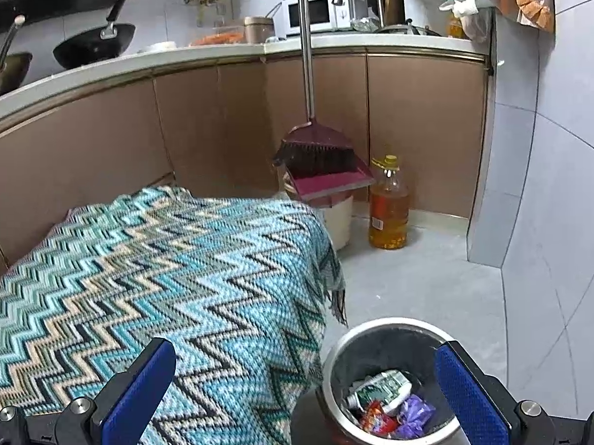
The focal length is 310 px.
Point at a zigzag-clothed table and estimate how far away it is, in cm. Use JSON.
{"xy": [149, 263], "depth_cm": 36.7}
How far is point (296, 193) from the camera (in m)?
0.980
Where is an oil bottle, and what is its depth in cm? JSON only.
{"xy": [390, 203], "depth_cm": 105.8}
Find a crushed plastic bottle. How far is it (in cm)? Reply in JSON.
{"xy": [379, 389], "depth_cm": 53.7}
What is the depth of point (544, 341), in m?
0.471
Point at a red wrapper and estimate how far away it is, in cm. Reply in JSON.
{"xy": [376, 420], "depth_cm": 46.9}
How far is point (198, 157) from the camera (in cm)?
94.6
